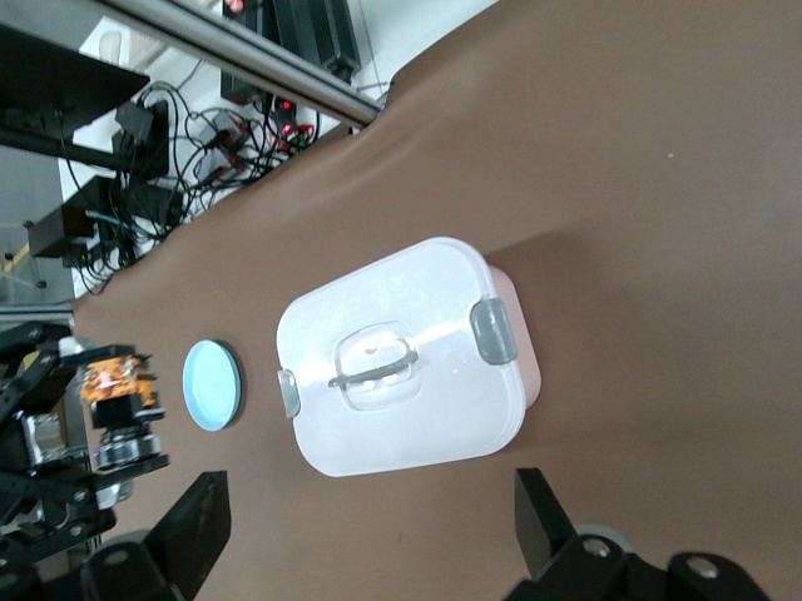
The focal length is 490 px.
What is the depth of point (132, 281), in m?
1.202
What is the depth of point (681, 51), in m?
0.524
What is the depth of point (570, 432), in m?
0.595
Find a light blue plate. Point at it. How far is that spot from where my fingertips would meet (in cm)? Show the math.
Where the fingertips would meet: at (372, 478), depth: about 16.4 cm
Light blue plate: at (213, 387), depth: about 100.2 cm
Ahead = object depth - fingertip depth = 100.2 - 16.4 = 83.8 cm
Right of the fingertips: about -38.4 cm
Down from the fingertips: about 11.7 cm
Straight-line distance = sqrt(ahead^2 + right^2 + down^2) = sqrt(83.8^2 + (-38.4)^2 + 11.7^2) = 92.9 cm
